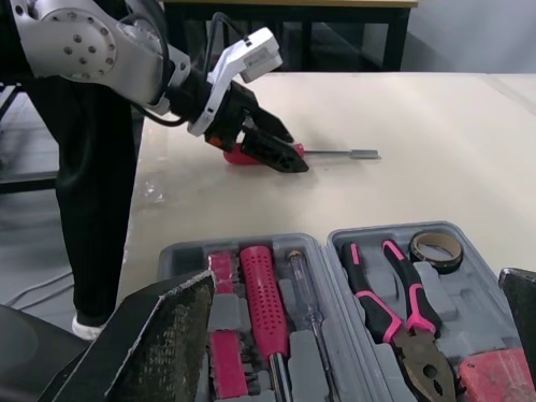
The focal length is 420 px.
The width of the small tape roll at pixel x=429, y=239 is 42 mm.
